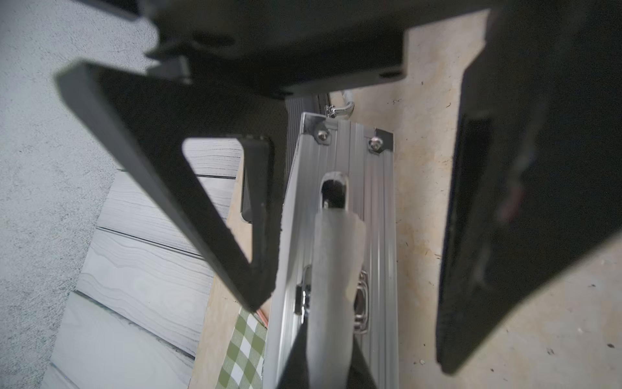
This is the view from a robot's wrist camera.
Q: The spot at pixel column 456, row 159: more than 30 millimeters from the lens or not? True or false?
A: True
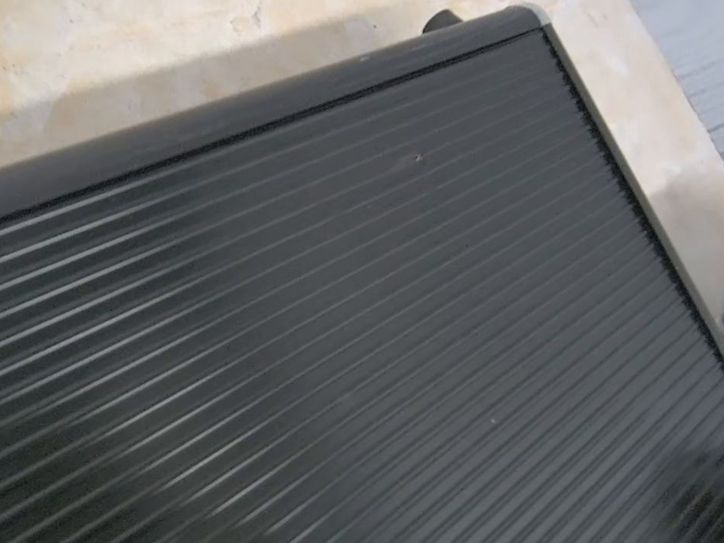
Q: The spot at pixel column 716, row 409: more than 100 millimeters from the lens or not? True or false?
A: True
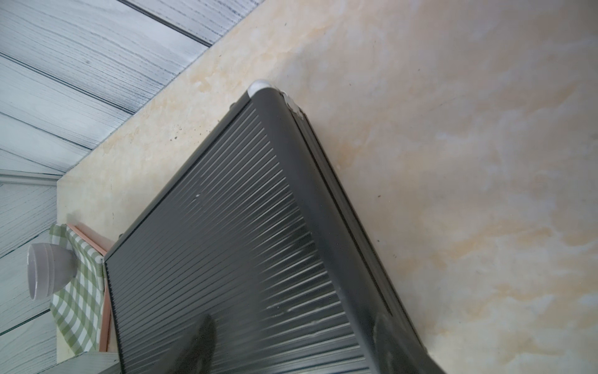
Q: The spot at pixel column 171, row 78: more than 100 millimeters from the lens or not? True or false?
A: True
